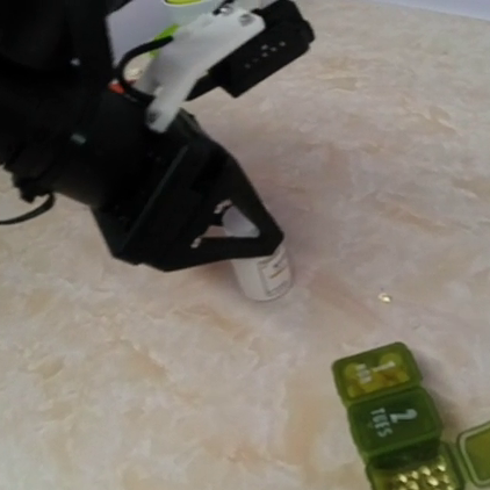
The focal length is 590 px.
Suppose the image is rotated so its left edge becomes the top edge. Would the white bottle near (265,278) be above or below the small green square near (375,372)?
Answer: above
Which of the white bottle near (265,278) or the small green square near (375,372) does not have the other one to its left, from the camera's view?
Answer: the white bottle
